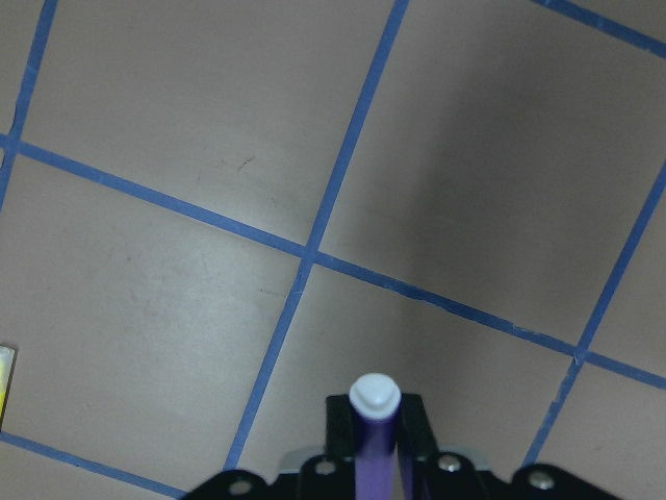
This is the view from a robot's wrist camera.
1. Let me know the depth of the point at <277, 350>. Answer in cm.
About 39.9 centimetres.
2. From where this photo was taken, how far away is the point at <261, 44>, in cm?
35.8 centimetres or so.
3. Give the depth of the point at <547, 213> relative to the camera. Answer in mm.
Maybe 383 millimetres.
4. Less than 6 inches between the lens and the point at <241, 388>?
no
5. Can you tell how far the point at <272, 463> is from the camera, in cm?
Maybe 41.6 centimetres.
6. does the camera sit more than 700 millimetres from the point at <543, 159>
no
